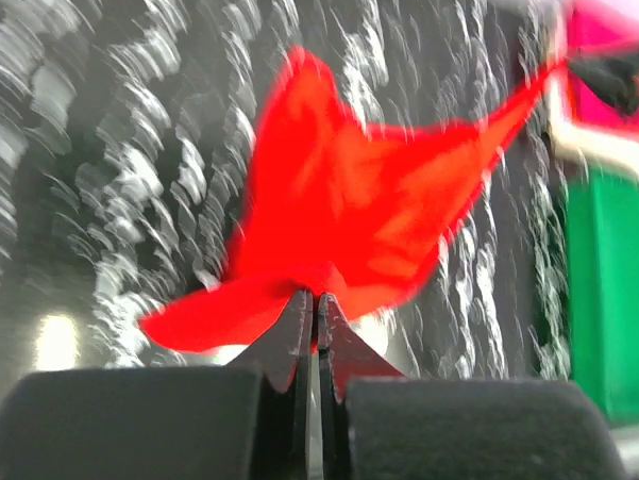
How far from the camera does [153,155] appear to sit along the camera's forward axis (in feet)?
1.455

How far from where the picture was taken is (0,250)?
37.6cm

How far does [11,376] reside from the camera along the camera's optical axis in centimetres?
36.3

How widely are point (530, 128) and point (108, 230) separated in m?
0.651

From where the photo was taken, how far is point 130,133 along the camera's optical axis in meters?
0.437

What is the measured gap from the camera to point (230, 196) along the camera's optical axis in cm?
46.9

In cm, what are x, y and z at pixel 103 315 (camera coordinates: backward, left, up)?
(-40.0, 21.0, -7.3)

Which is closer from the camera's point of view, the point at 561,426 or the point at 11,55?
the point at 561,426

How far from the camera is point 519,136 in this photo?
674 mm

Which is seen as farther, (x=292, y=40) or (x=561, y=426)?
(x=292, y=40)

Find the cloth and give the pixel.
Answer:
(342, 212)

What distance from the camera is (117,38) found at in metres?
0.448

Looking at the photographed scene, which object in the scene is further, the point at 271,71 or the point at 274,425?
the point at 271,71

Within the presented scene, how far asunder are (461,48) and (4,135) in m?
0.620

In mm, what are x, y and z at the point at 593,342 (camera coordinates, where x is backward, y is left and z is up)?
(-597, -403, -150)

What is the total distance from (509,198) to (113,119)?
0.558m

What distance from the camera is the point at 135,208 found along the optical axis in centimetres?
42.8

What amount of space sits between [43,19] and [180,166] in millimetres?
195
